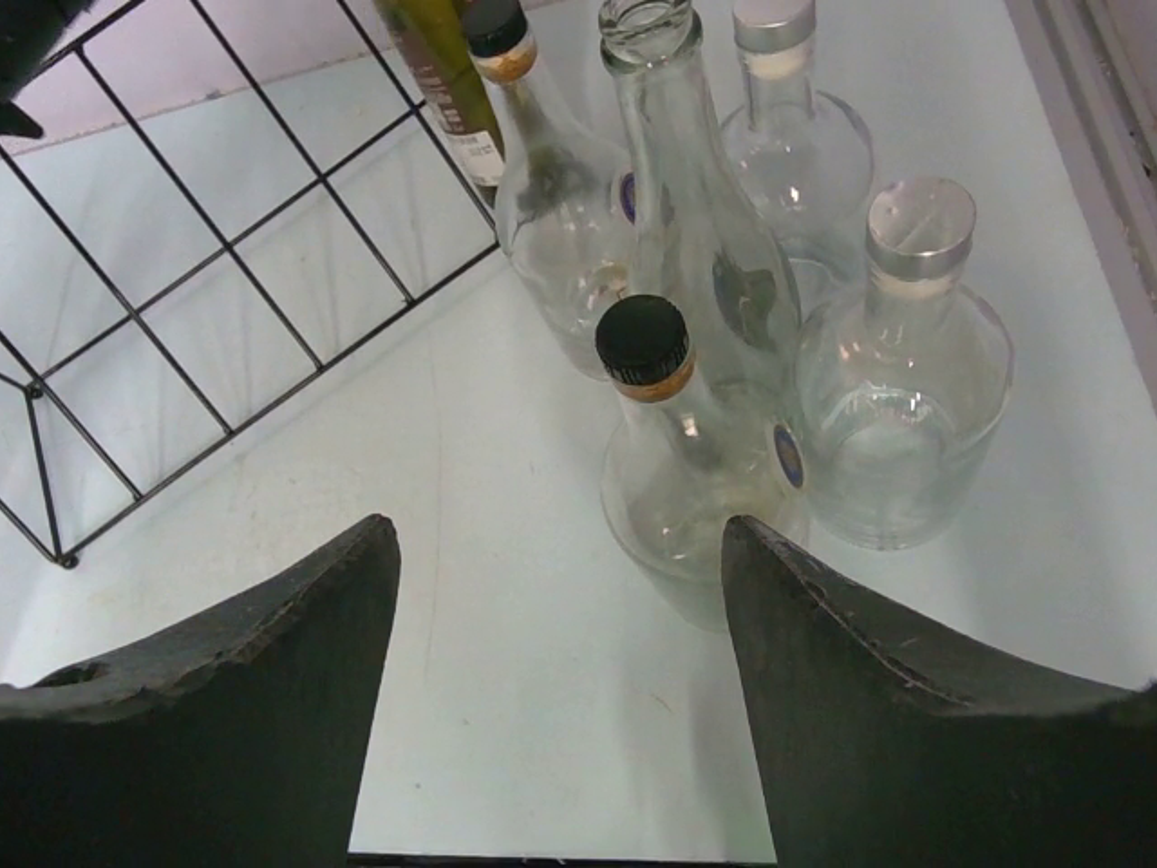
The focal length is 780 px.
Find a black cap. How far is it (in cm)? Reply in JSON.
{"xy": [640, 330], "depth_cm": 23.7}
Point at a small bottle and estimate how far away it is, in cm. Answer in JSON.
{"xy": [704, 465], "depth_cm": 29.0}
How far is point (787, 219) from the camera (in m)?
0.381
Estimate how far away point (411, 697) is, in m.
0.478
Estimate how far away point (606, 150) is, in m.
0.399
